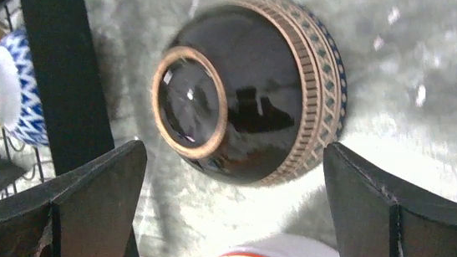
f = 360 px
Input: The distance from the gripper fingertips to the bowl located at <256, 93> is what?
Output: Distance from the claw tips to the bowl located at <256, 93> is estimated at 0.029 meters.
